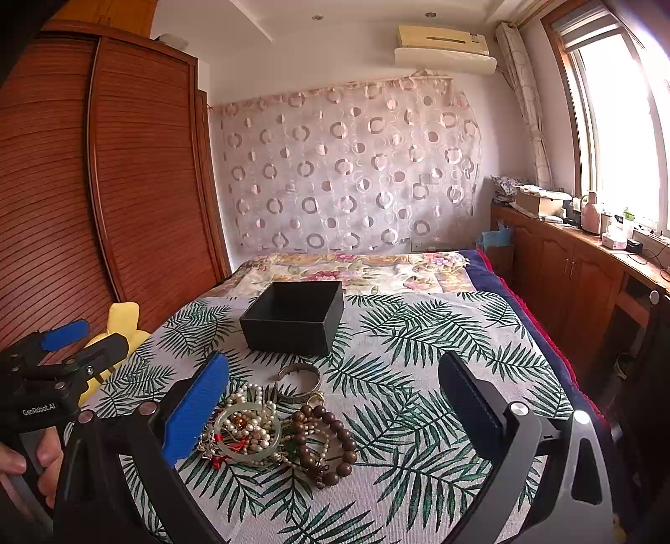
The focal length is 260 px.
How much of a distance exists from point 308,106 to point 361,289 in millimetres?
1687

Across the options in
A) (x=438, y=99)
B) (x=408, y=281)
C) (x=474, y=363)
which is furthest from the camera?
(x=438, y=99)

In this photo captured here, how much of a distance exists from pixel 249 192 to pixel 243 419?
89.96 inches

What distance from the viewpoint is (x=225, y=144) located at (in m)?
2.01

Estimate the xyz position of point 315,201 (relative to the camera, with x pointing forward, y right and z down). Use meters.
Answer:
(2.152, -0.159, -0.702)

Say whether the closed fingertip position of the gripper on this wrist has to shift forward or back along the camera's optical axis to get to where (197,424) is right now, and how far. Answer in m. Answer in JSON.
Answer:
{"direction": "back", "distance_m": 0.054}

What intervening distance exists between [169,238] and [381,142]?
1.71m

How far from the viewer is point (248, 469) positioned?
0.19 m

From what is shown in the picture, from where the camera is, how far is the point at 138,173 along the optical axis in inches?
31.40

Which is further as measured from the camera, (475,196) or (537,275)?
(475,196)

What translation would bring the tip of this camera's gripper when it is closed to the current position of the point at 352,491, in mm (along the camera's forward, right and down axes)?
(38, 15, 144)

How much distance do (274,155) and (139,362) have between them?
209.7cm

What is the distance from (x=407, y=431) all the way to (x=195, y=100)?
1700 mm

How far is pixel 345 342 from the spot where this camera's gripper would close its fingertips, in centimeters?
24.7

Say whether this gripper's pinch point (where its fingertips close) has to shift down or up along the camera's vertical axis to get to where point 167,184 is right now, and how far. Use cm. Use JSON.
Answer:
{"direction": "up", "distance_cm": 51.5}

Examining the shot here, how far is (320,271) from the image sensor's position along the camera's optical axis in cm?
143.5

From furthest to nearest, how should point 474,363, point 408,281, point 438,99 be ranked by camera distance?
point 438,99 → point 408,281 → point 474,363

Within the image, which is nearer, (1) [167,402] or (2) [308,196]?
(1) [167,402]

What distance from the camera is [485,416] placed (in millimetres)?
64

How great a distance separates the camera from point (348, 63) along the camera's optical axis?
1.61m

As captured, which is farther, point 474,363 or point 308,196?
point 308,196

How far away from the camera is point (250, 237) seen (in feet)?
7.75

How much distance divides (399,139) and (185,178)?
1621mm

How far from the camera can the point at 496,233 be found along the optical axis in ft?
5.22

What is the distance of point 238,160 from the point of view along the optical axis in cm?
206.4

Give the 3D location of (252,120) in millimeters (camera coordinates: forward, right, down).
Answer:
(1901, -729, -1454)

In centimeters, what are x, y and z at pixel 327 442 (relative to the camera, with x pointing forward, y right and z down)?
(22.0, -0.6, 15.8)
